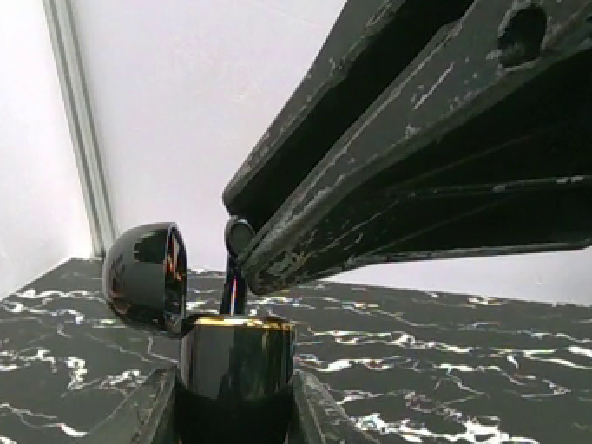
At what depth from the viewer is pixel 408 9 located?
0.427 ft

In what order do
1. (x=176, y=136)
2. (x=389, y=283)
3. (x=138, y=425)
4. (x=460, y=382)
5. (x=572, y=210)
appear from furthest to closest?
(x=176, y=136), (x=389, y=283), (x=460, y=382), (x=572, y=210), (x=138, y=425)

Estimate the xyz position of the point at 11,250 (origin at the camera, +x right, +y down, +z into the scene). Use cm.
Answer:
(-37.5, 3.7, 86.6)

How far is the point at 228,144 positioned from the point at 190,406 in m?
0.785

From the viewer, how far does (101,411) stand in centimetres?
59.2

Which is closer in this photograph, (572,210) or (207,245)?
(572,210)

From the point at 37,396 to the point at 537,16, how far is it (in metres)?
0.623

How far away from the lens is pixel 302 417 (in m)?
0.113

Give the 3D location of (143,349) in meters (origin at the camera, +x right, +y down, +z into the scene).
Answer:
(-0.161, 0.134, 0.696)

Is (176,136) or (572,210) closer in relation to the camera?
(572,210)

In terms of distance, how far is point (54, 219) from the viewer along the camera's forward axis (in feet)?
3.082

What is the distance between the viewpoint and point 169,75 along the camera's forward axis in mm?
894

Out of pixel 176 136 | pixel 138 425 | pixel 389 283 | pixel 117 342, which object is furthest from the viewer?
pixel 176 136

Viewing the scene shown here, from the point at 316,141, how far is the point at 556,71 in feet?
0.161

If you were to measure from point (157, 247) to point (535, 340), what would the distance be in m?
0.601

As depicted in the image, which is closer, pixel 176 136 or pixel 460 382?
pixel 460 382

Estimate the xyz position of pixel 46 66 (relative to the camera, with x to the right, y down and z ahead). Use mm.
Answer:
(-337, -208, 913)

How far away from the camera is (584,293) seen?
79.5 centimetres

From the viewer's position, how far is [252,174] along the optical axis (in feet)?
0.512

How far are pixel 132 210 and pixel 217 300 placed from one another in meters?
0.270

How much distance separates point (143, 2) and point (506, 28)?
2.744ft

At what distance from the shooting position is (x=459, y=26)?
11.5 cm

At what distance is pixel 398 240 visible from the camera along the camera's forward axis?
15.5 centimetres
